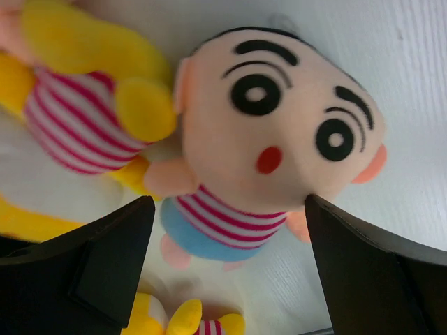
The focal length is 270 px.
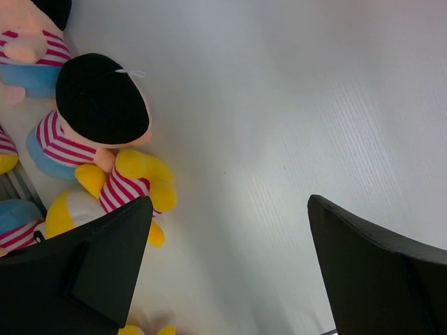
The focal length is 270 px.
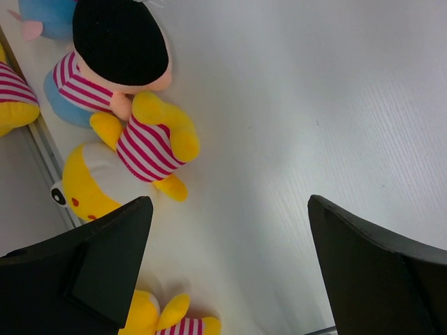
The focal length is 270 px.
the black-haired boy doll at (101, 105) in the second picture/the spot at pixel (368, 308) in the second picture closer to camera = the spot at pixel (368, 308) in the second picture
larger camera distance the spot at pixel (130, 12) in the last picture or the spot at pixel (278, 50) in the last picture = the spot at pixel (278, 50) in the last picture
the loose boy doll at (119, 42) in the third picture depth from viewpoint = 28.3 cm
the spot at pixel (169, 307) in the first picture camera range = 32.7 cm
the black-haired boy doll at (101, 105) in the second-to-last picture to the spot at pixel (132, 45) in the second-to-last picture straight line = 11.8 cm
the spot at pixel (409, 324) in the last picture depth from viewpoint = 6.8 cm
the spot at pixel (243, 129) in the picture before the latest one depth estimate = 38.6 cm
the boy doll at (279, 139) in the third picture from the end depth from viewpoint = 12.6 cm
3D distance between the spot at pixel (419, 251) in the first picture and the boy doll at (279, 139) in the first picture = 7.0 cm
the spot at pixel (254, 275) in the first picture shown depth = 29.0 cm
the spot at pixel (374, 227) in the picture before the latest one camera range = 9.6 cm
